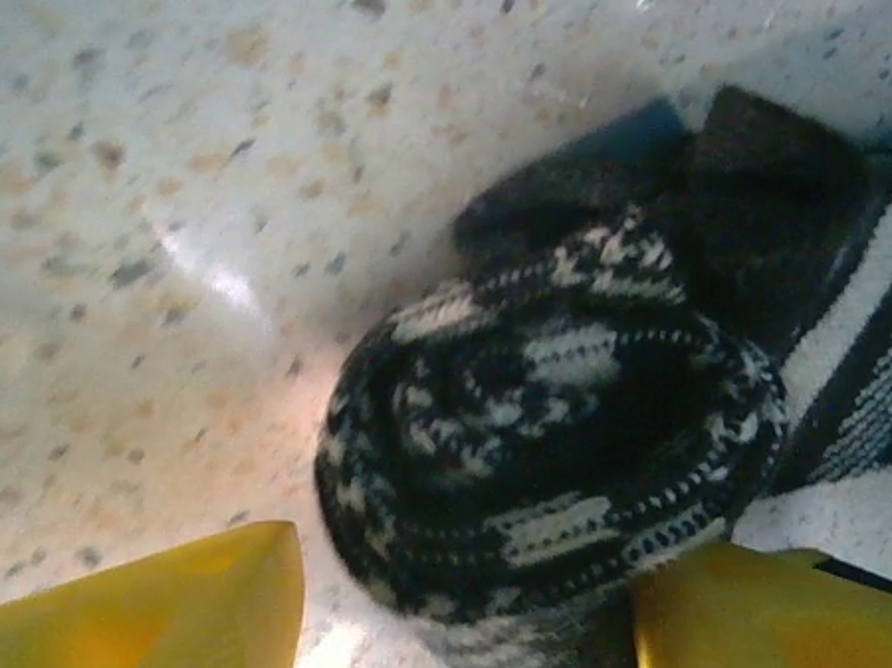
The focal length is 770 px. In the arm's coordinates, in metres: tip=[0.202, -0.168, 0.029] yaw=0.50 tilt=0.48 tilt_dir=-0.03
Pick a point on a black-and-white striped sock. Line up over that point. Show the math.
Black-and-white striped sock: pixel (542, 443)
Going straight down, the gripper lands at: (464, 565)
Offset right in the image ≈ 0.007 m
Offset up in the image ≈ 0.023 m
Image right, in the arm's axes = (cos(yaw), sin(yaw)) = (cos(0.50), sin(0.50)) = (0.878, 0.479)
Image up, in the arm's axes = (-sin(yaw), cos(yaw)) = (-0.479, 0.878)
Move = offset right × image right + offset up × image up = 0.007 × (0.878, 0.479) + 0.023 × (-0.479, 0.878) = (-0.005, 0.024) m
Goal = tip + move = (0.202, -0.168) + (-0.005, 0.024) = (0.197, -0.144) m
Distance to move = √((-0.005)² + 0.024²) = 0.025 m
Already lined up (within 0.02 m)? 0.025 ≥ 0.02, so no
